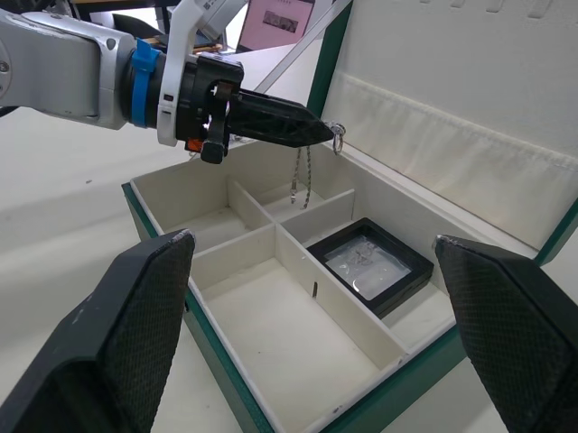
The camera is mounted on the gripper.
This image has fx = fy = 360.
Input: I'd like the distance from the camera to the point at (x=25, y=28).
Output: 19.2 cm
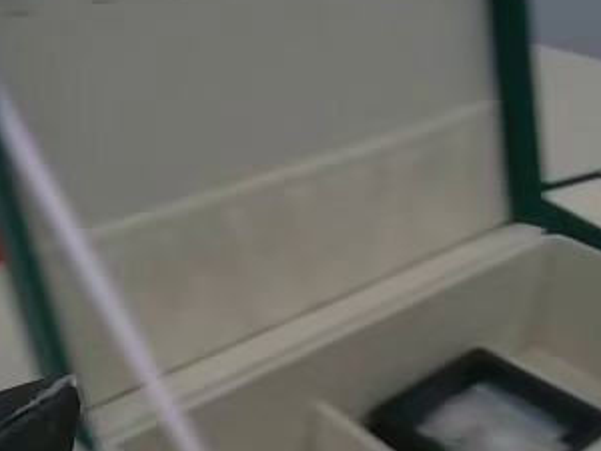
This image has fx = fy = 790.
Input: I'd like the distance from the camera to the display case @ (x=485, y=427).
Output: 29.6 cm
